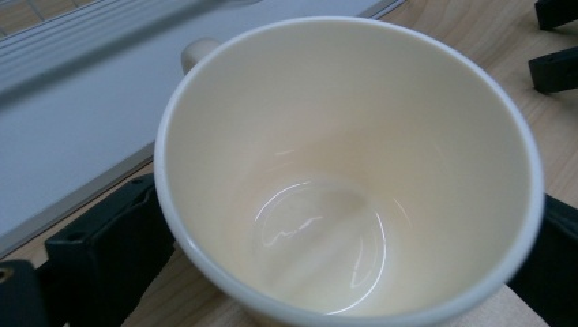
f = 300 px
Q: Camera-to-cup at pixel column 348, row 169 range? Answer in a sentence.
A: The image puts the cup at pixel column 348, row 169 at a depth of 5.2 inches.
Q: does the camera sit more than 2 inches from the spot at column 318, row 90
A: Yes
Q: Camera-to-spot at column 265, row 281 range? Answer in a sentence.
A: The depth of the spot at column 265, row 281 is 4.4 inches.
Q: How far does the spot at column 307, row 177 lie from the point of view of this shot? Answer in a sentence.
A: As far as I can tell, the spot at column 307, row 177 is 5.4 inches from the camera.
Q: Let me know the depth of the spot at column 169, row 26. Answer in a sentence.
A: Along the camera's viewing axis, the spot at column 169, row 26 is 8.2 inches out.
